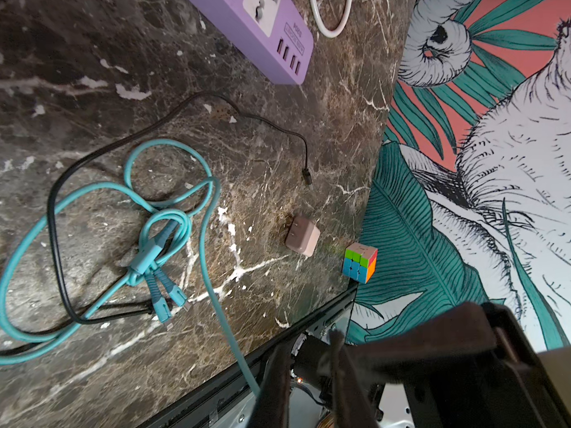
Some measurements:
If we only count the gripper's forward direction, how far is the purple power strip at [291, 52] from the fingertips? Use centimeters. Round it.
about 22 cm

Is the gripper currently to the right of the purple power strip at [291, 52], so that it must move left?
yes

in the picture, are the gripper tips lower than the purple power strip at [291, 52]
yes

